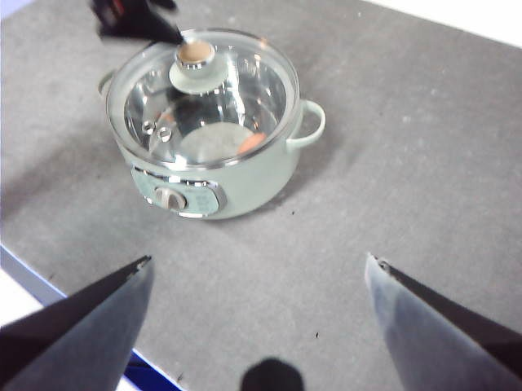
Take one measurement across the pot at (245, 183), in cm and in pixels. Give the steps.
Real span: about 24.5 cm
Opposite edges: (132, 175), (293, 65)
Span in the image = sqrt((293 - 132)^2 + (175 - 65)^2) = 195 px
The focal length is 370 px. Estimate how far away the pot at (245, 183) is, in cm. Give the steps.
Distance from the camera = focal length * real span / span in the image = 370 * 24.5 / 195 = 46.5 cm
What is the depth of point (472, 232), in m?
0.492
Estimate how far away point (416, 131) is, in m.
0.585
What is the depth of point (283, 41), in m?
0.713
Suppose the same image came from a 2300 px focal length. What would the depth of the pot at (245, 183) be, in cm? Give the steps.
Distance from the camera = focal length * real span / span in the image = 2300 * 24.5 / 195 = 289.0 cm
